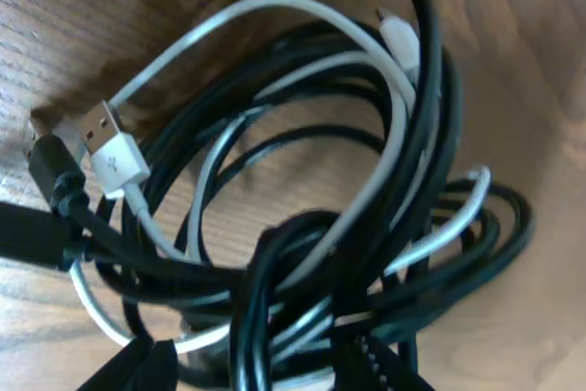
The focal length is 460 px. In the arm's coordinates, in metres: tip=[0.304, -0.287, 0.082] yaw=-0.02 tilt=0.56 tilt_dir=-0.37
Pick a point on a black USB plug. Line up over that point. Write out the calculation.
Black USB plug: at (11, 231)
Spot straight below the gripper: (253, 363)
Error right in the picture ≈ -0.037 m
Error up in the picture ≈ 0.006 m
Picture right, in the arm's axes = (cos(yaw), sin(yaw)) = (cos(-0.02), sin(-0.02)) = (1.000, -0.020)
Picture up, in the arm's axes = (-sin(yaw), cos(yaw)) = (0.020, 1.000)
Move = error right × picture right + error up × picture up = -0.037 × (1.000, -0.020) + 0.006 × (0.020, 1.000) = (-0.037, 0.007) m
New position = tip + move = (0.304, -0.287) + (-0.037, 0.007) = (0.267, -0.280) m
Distance to move = √((-0.037)² + 0.007²) = 0.038 m
Lined up already (within 0.02 m)? 0.038 ≥ 0.02, so no
